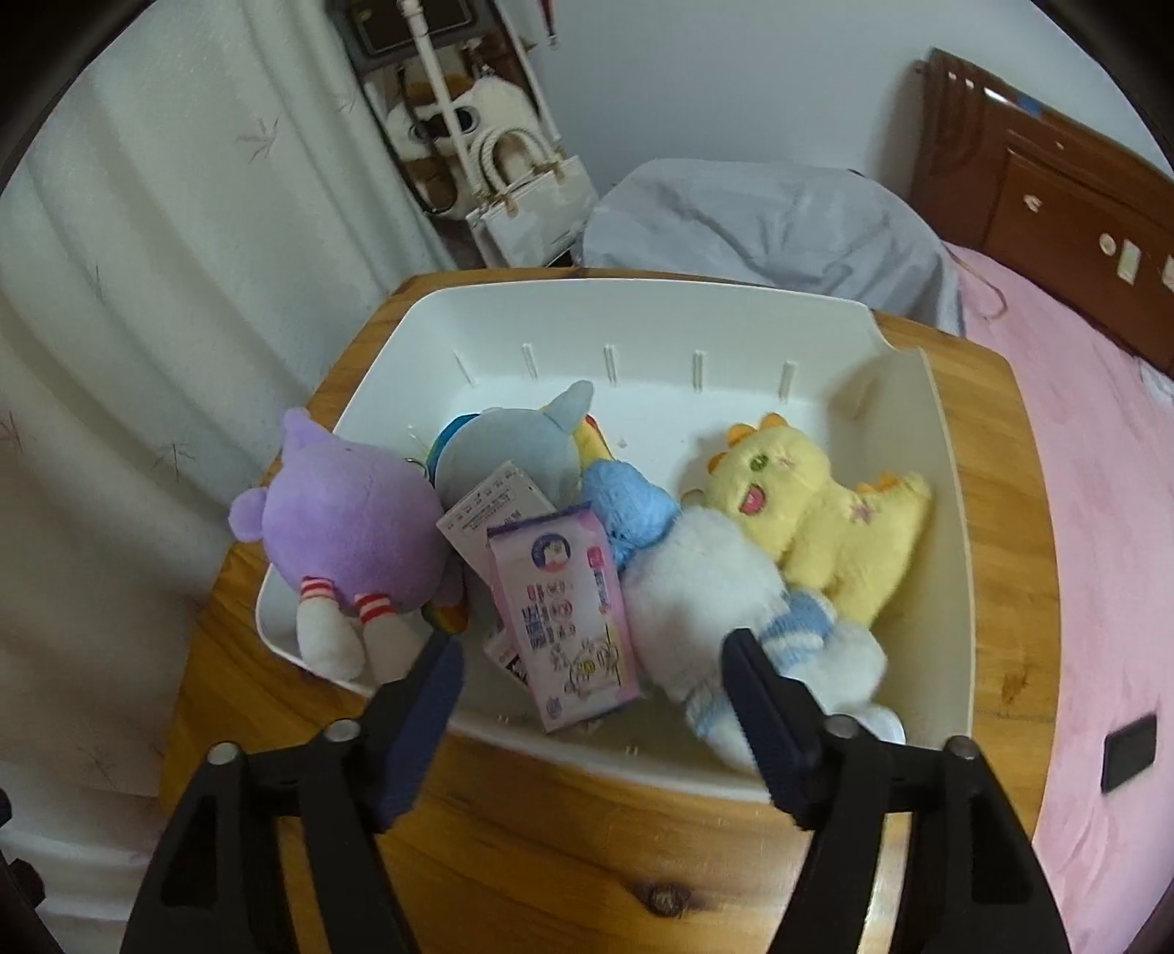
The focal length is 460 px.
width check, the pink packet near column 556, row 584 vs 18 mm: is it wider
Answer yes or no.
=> Yes
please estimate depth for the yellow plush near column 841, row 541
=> It's 16.8 cm away.
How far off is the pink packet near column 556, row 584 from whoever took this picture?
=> The camera is 15.1 cm from the pink packet near column 556, row 584.
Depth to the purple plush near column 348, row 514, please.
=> Around 15.3 cm.
